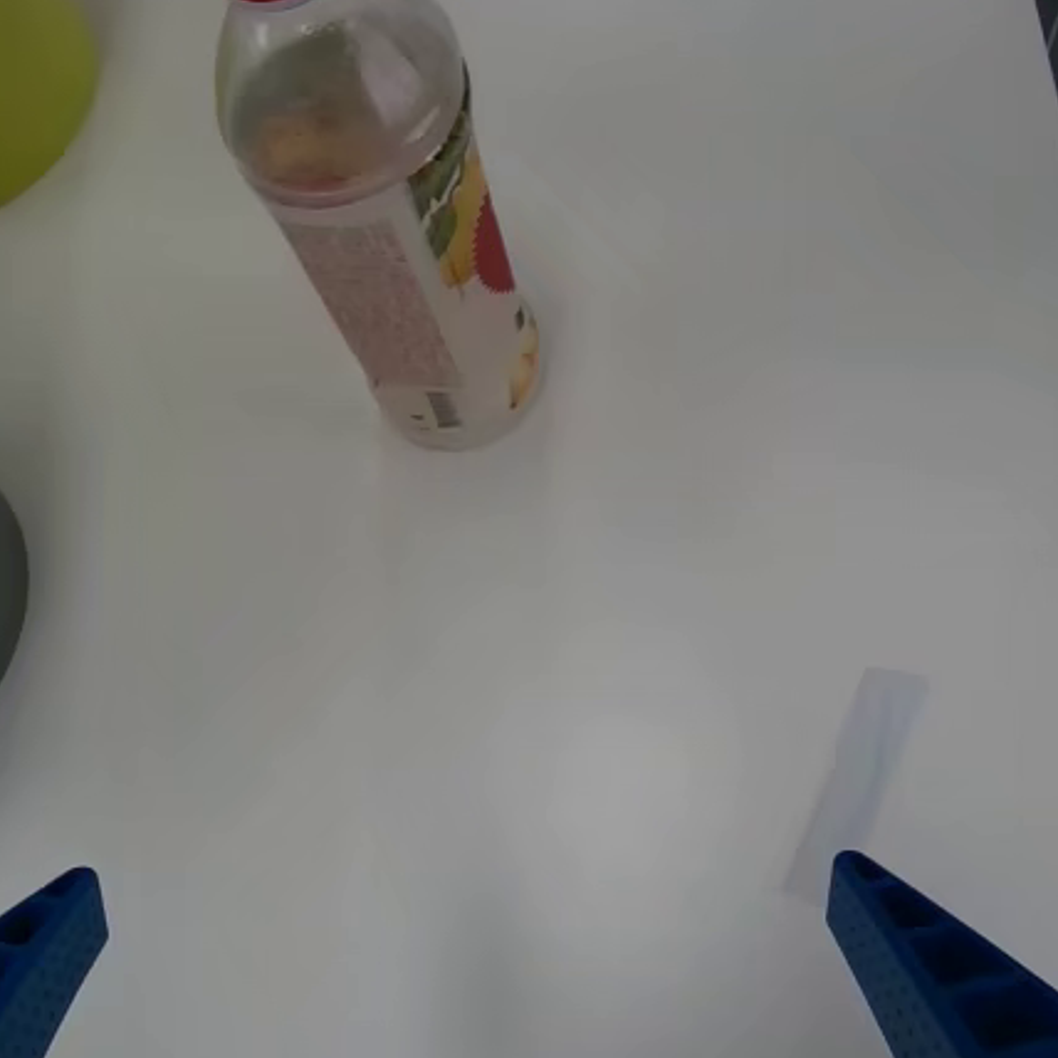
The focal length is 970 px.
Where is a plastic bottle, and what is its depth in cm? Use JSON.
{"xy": [369, 213], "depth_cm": 25.7}
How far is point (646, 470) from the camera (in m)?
0.36
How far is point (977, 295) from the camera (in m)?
0.35
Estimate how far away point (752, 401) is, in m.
0.36
